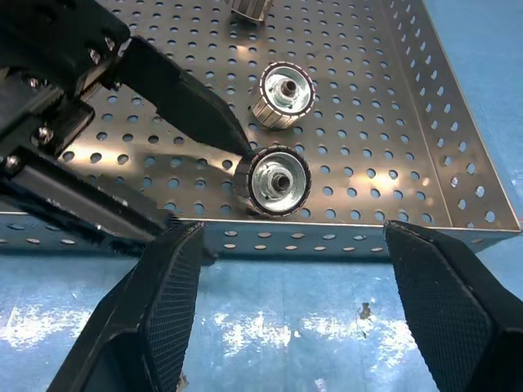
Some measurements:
[request] Depth estimate for the metal roller @ (283,94), please. Answer in cm.
[reply] That's 20.1cm.
[request] Can you estimate how wide the metal roller @ (283,94) actually is in cm?
[reply] 3.6cm or so.
